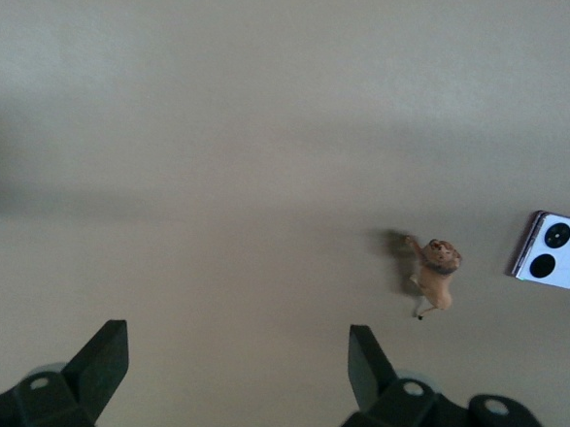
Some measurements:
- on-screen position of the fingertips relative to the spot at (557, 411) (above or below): above
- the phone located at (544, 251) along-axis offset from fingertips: 0.28 m
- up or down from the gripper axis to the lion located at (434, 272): down
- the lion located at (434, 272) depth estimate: 0.39 m
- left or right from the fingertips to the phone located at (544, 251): right
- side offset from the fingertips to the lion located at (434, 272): right 0.19 m
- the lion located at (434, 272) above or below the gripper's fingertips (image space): above
